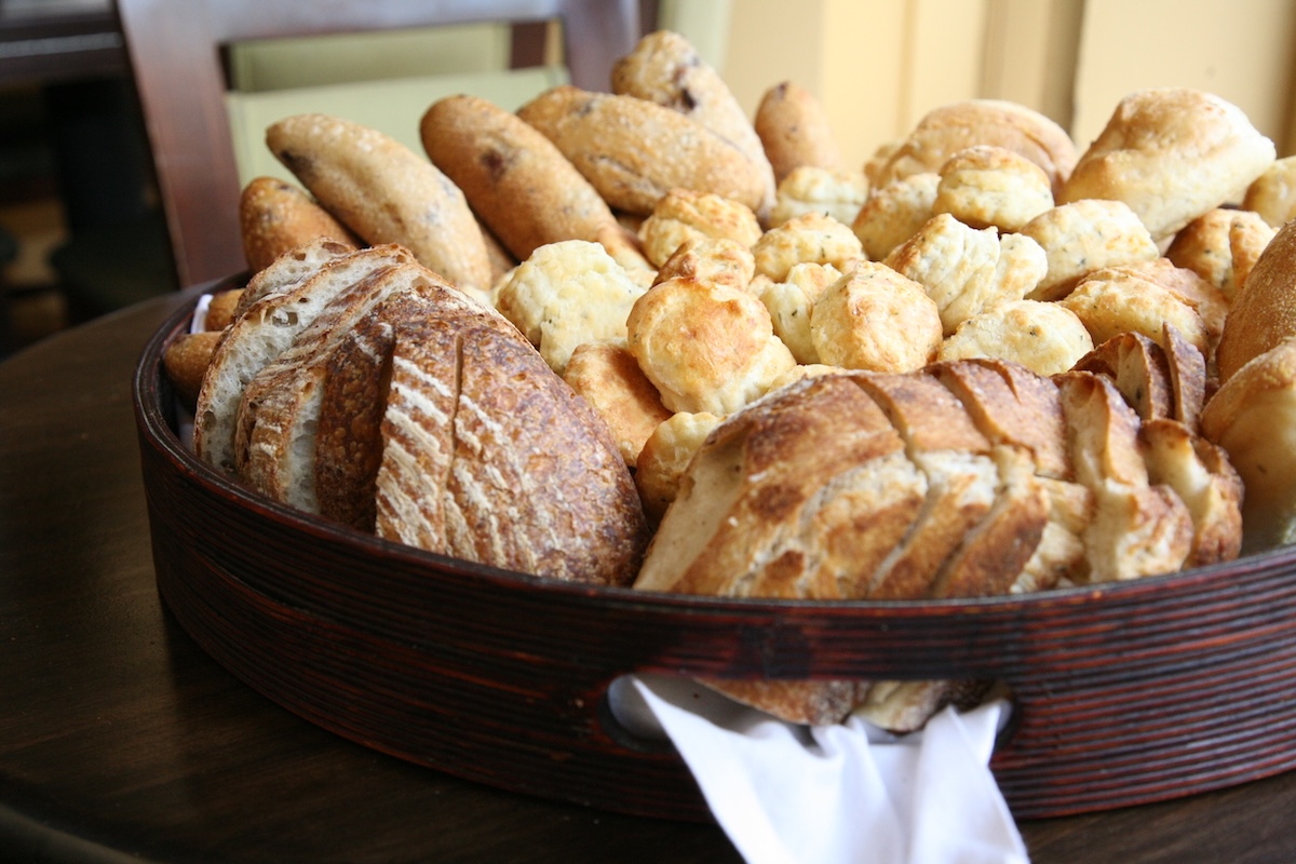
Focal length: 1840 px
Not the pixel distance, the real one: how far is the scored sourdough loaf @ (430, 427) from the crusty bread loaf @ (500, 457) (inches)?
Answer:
1.0 inches
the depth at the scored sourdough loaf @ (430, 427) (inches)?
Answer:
23.8 inches
